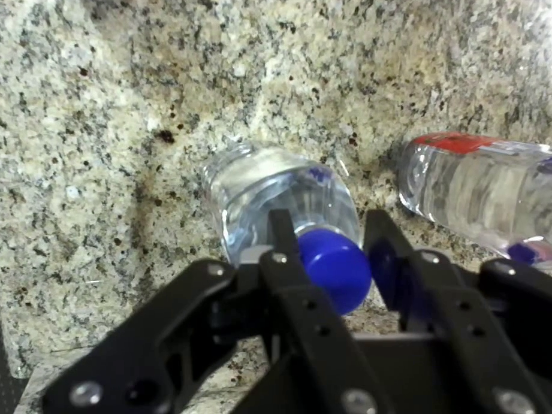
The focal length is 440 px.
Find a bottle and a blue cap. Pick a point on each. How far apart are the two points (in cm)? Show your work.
Bottle: pixel (530, 197), depth ≈ 22.4 cm
Blue cap: pixel (334, 259), depth ≈ 15.4 cm
Difference in the image plane ≈ 11.5 cm
Depth difference = 22.4 − 15.4 = 7.0 cm
Straight-line distance = √(difference in the image plane² + depth difference²) = √(11.5² + 7.0²) = 13.5 cm
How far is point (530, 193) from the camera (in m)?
0.224
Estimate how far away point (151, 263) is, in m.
0.331
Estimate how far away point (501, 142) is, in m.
0.268
